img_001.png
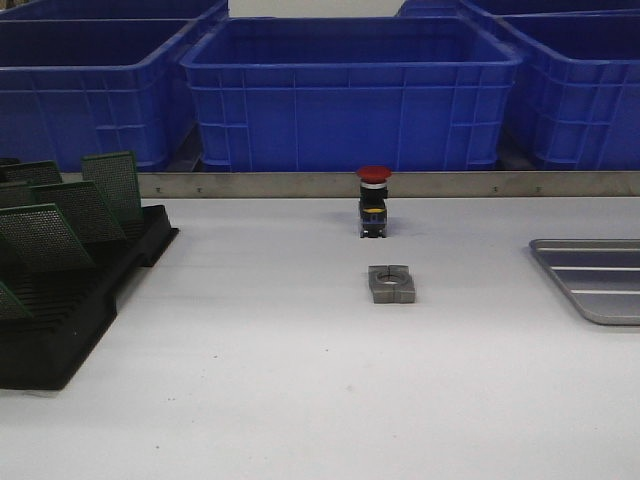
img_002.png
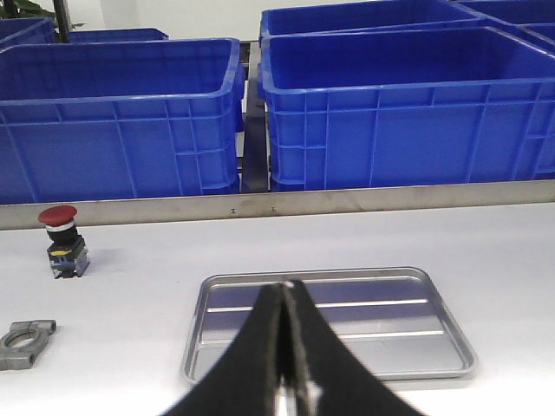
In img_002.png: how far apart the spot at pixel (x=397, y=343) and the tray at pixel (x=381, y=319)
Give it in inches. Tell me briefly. Best guess: 1.2in.
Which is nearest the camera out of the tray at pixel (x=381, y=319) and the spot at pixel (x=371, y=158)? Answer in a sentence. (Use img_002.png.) That's the tray at pixel (x=381, y=319).
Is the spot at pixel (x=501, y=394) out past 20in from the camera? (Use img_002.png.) no
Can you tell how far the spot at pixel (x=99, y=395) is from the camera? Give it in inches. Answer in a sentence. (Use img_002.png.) I'd estimate 13.1in.
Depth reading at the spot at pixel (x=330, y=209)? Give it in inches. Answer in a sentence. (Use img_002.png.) I'd estimate 24.0in.
